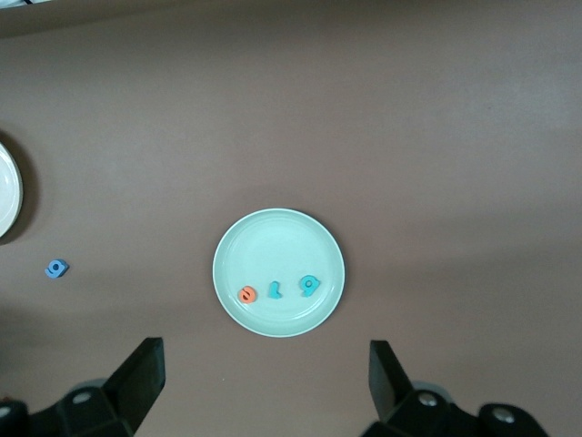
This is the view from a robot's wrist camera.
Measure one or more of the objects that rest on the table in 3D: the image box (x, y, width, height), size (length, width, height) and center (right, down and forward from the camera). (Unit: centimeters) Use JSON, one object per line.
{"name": "mint green plate", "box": [213, 208, 132, 129], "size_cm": [19.4, 19.4, 1.9], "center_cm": [-1.8, 8.4, 54.2]}

